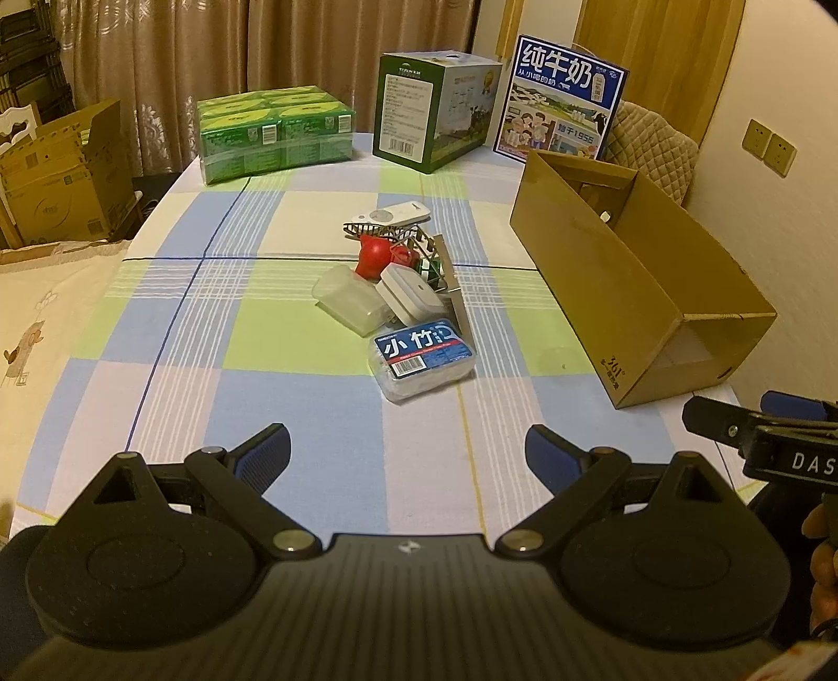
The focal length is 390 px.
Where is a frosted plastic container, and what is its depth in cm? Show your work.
Position in the image: (344, 294)
Edge pixels: (338, 320), (368, 281)
Apparent size = √((368 - 338)² + (320 - 281)²) = 49 px
True size ≈ 5.1 cm
Distance from the camera = focal length × true size / apparent size = 390 × 5.1 / 49 = 40.6 cm
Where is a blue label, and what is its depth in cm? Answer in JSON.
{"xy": [420, 348], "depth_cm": 33.9}
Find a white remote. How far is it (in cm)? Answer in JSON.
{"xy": [406, 213], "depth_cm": 52.4}
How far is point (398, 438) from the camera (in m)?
0.310
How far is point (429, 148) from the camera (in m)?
0.617
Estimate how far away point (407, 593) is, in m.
0.049
